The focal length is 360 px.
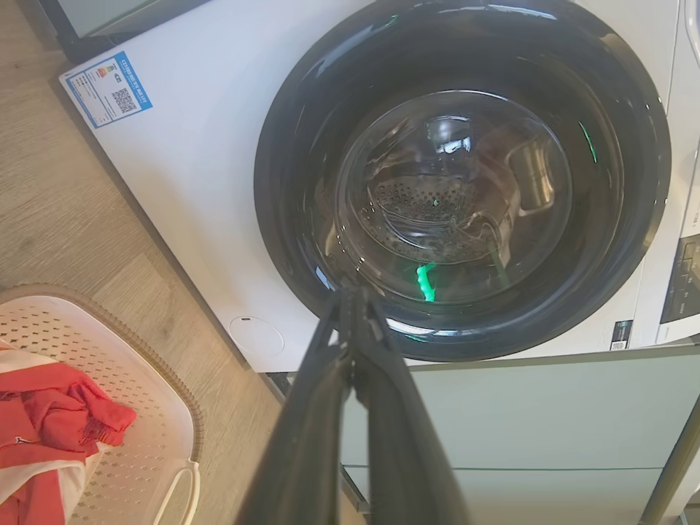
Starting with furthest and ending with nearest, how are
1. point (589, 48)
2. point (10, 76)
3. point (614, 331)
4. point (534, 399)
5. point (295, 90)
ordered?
1. point (534, 399)
2. point (614, 331)
3. point (10, 76)
4. point (295, 90)
5. point (589, 48)

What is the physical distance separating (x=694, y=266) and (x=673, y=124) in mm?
217

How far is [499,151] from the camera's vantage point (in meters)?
0.408

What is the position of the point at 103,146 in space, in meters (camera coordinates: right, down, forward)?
(-0.350, -0.165, 0.504)

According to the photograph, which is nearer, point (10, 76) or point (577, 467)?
point (10, 76)

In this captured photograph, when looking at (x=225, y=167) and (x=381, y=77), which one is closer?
(x=381, y=77)

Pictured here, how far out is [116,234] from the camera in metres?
0.540

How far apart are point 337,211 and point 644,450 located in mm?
842

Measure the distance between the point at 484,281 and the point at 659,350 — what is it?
0.335 m

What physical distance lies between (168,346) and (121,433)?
0.580 ft

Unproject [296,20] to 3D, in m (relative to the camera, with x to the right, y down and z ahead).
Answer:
(-0.055, -0.249, 0.356)

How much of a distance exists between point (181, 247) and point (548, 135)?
1.806ft

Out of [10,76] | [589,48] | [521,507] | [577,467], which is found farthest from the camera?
[521,507]

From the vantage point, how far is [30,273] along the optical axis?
16.83 inches

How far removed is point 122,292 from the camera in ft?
1.770

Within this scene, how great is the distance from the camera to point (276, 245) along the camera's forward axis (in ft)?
1.609

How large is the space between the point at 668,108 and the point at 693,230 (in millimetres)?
174

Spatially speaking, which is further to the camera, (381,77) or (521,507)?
(521,507)

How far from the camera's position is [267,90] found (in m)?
0.406

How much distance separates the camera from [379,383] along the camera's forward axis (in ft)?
0.248

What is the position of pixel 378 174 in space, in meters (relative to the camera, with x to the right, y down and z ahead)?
(0.037, -0.115, 0.462)

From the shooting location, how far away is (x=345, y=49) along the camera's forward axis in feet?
1.113

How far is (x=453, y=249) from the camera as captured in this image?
19.87 inches
